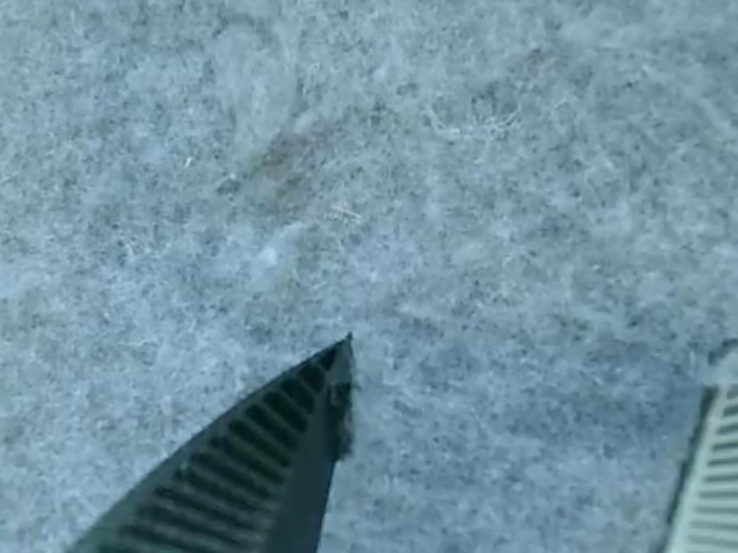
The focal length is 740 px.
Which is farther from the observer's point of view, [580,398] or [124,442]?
[124,442]

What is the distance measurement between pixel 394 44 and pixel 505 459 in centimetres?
8.0

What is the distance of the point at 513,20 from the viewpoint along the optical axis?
13.3 centimetres

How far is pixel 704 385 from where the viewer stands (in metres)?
0.121

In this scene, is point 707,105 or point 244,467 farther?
point 707,105

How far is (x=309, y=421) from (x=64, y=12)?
11.7 centimetres

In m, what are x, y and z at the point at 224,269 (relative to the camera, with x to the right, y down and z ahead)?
(-0.030, -0.001, 0.151)

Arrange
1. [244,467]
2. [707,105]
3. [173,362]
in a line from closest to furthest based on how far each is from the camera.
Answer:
[244,467] < [707,105] < [173,362]

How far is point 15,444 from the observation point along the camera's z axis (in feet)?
0.550

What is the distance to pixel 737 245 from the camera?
120 mm

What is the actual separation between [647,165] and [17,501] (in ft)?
0.490

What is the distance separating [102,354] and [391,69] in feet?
0.283

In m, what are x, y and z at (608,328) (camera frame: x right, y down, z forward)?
(0.041, 0.009, 0.126)

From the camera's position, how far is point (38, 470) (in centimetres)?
16.5

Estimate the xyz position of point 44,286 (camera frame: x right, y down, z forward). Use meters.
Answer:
(-0.073, 0.002, 0.166)

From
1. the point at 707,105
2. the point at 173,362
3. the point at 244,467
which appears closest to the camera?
the point at 244,467

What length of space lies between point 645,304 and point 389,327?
45 millimetres

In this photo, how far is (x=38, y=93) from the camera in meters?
0.169

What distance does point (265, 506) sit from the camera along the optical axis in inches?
3.67

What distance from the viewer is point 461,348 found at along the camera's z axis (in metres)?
0.135

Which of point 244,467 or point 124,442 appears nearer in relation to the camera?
point 244,467

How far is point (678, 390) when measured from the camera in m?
0.123

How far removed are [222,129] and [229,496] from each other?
8.4 centimetres
